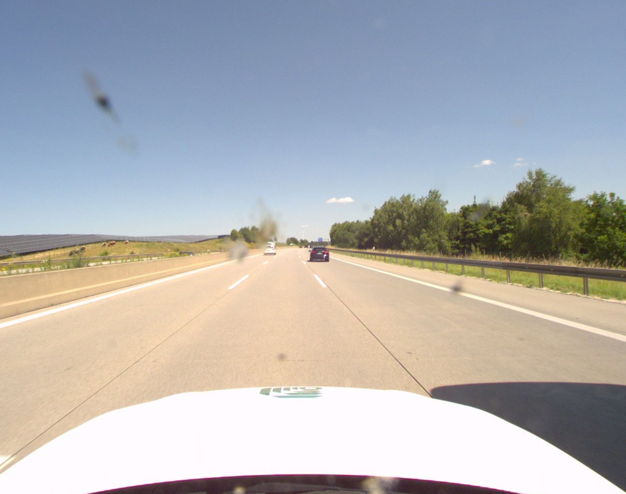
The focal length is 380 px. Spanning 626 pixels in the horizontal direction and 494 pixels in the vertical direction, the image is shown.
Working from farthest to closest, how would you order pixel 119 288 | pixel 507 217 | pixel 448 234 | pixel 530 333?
pixel 448 234 > pixel 507 217 > pixel 119 288 > pixel 530 333

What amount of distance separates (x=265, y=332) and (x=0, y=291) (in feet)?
20.9

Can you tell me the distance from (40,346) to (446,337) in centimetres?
642

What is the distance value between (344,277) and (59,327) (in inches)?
489

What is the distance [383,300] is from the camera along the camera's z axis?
10.5 metres

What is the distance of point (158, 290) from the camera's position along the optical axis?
13.1 metres

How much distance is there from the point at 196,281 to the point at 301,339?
11222 mm

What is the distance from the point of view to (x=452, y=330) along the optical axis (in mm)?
6794

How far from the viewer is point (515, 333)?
6622 millimetres

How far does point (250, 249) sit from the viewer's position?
2398 inches

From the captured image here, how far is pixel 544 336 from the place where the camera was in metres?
6.42

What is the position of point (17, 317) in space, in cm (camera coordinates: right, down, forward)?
(-662, 156, 812)

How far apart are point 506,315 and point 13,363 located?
8.60 meters

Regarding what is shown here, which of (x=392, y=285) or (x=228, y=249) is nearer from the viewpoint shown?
(x=392, y=285)

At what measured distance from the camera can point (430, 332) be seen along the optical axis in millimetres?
6576

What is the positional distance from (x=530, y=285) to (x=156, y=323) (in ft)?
41.9

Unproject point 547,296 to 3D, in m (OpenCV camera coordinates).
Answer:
(6.51, 1.35, 11.20)

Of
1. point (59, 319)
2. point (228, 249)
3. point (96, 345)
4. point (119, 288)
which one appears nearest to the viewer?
point (96, 345)

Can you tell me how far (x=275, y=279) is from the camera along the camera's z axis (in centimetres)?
1707

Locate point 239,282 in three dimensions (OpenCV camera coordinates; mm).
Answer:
(-3093, 1449, 15919)

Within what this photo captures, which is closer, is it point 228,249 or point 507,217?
point 228,249

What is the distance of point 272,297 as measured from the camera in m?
11.2

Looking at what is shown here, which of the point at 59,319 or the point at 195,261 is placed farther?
the point at 195,261
